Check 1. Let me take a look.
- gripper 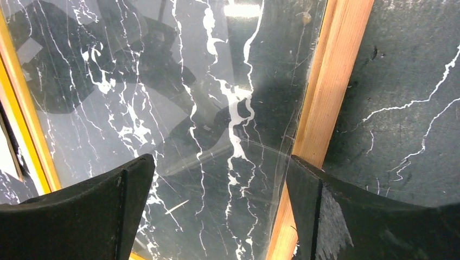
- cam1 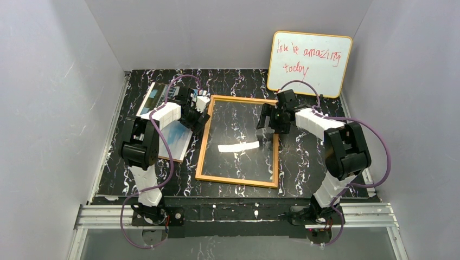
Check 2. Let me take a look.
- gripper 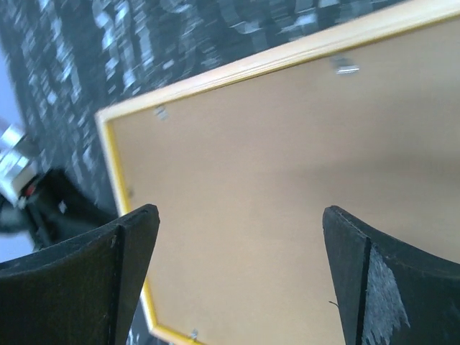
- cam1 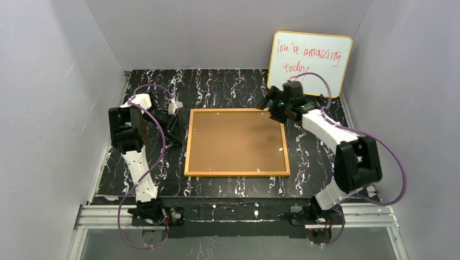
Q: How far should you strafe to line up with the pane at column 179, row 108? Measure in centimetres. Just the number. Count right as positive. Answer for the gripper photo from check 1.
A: -3.3
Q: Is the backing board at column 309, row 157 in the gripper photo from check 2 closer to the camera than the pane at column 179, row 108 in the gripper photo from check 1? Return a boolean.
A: False
